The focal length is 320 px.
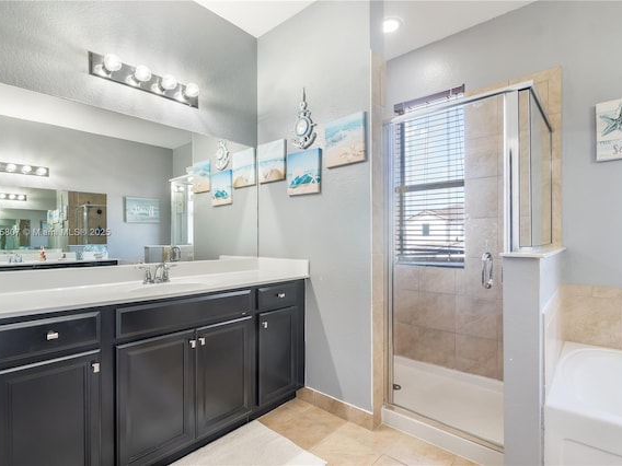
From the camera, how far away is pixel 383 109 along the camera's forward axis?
2173 millimetres

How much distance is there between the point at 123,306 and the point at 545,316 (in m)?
1.99

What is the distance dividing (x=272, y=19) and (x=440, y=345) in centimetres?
301

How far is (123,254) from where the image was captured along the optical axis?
2086 mm

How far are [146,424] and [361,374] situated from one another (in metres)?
1.24

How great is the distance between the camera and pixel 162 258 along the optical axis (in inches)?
89.8

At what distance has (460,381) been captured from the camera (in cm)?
259

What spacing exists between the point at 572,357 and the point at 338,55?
2.45 meters

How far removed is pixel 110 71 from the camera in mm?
1980

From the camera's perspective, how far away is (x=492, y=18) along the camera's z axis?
2.47 m

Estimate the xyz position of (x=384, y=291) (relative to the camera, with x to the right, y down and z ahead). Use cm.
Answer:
(50, 39, 216)

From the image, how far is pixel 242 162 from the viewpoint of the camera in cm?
276

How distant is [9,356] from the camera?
4.12 ft

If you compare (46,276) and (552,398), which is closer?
(552,398)

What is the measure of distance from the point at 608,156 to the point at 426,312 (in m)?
1.66

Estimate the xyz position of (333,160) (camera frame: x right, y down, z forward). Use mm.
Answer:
(158, -505, 2230)

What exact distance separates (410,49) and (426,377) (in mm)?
2899

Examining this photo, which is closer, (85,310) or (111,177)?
(85,310)

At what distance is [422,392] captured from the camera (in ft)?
7.98

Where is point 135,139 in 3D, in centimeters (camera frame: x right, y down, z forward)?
(-116, -62, 216)

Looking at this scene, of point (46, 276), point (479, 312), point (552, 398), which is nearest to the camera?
point (552, 398)

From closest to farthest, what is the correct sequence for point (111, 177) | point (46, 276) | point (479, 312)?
1. point (46, 276)
2. point (111, 177)
3. point (479, 312)

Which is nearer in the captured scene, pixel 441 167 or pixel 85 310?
pixel 85 310
